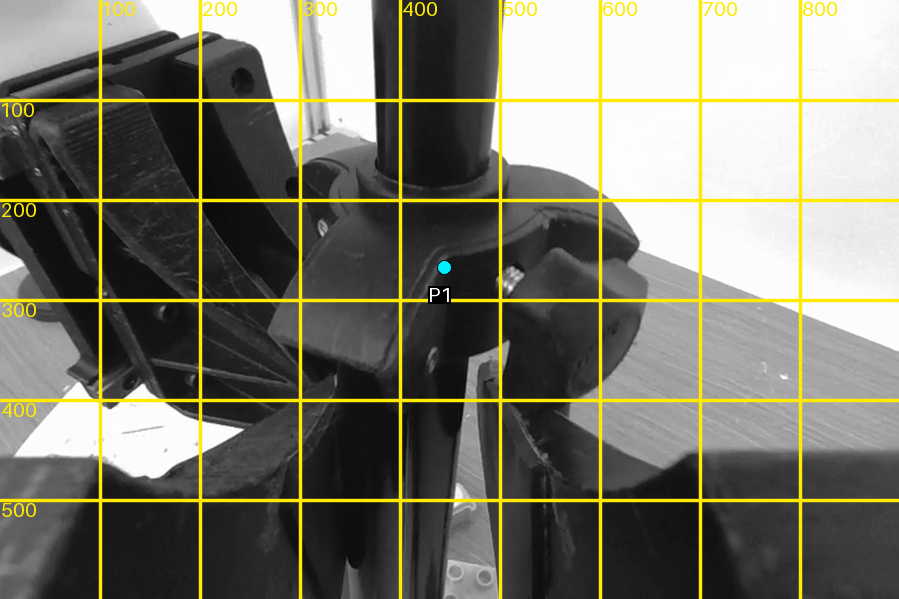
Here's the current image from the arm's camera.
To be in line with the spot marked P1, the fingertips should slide 5 mm to the right.
